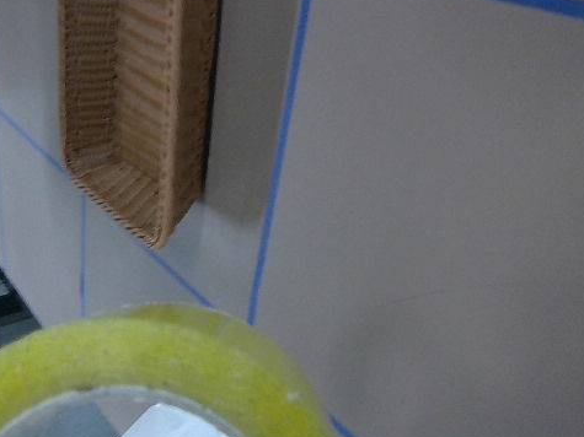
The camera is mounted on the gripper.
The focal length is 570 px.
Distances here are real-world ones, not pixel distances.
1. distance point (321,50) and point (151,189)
28.9 cm
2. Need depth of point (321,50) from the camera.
46.7 cm
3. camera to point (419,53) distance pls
39.9 cm
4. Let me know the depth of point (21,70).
98.9 cm
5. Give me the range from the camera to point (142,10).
64.0 cm
